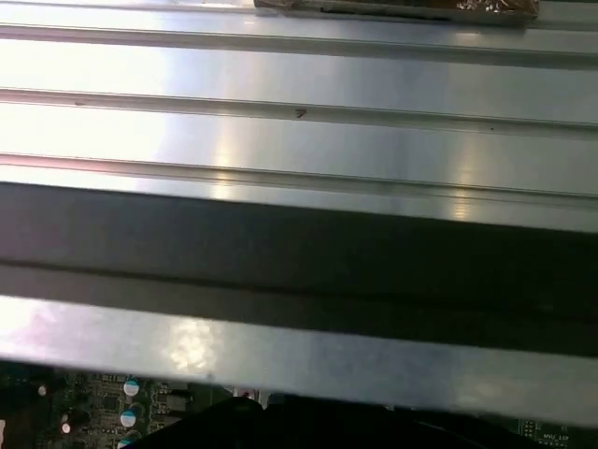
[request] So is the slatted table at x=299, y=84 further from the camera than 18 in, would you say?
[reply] no
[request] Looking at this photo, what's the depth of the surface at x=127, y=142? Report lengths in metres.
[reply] ~0.227 m
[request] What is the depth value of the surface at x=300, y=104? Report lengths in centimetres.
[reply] ~22.5 cm
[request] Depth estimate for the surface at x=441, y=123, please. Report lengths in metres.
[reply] ~0.220 m
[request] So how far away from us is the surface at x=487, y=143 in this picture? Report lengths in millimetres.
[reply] ~217 mm
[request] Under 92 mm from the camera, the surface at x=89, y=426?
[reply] no
